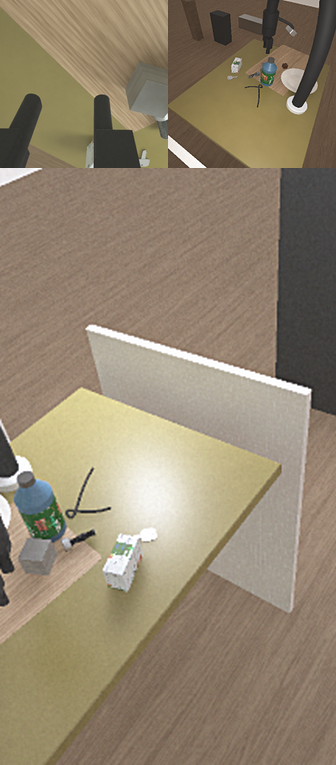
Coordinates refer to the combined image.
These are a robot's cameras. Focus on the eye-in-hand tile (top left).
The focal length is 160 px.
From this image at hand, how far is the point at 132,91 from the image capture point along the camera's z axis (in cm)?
20.3

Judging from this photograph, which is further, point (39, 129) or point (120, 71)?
point (39, 129)

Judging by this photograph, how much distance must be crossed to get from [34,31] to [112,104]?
0.15 m

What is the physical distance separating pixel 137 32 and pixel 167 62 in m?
0.06

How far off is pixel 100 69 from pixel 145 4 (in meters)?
0.09

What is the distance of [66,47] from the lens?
20.5 cm

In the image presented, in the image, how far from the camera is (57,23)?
190mm

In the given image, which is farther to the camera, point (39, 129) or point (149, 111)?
point (39, 129)

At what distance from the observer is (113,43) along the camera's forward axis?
19.7 cm

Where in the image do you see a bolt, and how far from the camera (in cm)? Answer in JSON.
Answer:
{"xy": [163, 126], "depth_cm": 24.2}

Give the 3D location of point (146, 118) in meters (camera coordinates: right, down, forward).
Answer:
(0.102, 0.057, 0.262)

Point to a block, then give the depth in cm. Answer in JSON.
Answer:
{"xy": [152, 90], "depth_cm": 17.6}

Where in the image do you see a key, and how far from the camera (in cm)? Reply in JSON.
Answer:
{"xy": [144, 159], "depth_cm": 32.1}

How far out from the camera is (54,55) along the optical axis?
0.21m

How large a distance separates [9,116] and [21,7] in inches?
7.01

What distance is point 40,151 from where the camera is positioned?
60.30 inches

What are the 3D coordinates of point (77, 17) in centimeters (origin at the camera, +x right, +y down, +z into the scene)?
(-0.7, -7.4, 18.4)

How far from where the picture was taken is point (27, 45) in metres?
0.21

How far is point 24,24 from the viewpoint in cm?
19.4

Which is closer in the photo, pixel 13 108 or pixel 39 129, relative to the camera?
pixel 13 108
